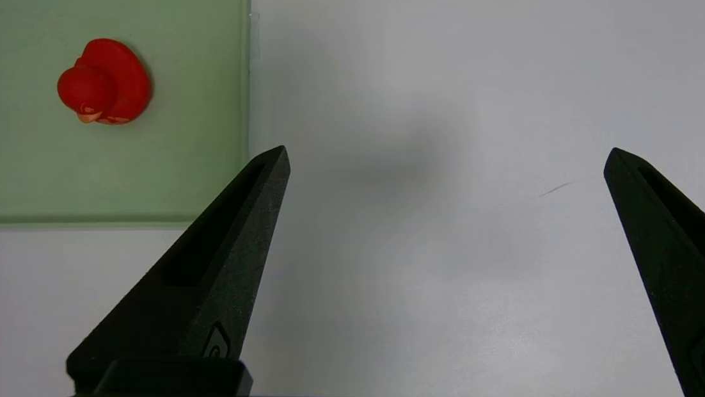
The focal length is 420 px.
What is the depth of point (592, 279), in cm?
26.7
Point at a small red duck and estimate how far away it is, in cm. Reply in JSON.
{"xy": [103, 86], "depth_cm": 23.6}
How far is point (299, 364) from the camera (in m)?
0.260
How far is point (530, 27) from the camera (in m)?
0.279
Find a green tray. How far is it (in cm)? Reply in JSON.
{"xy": [140, 171], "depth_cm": 26.6}
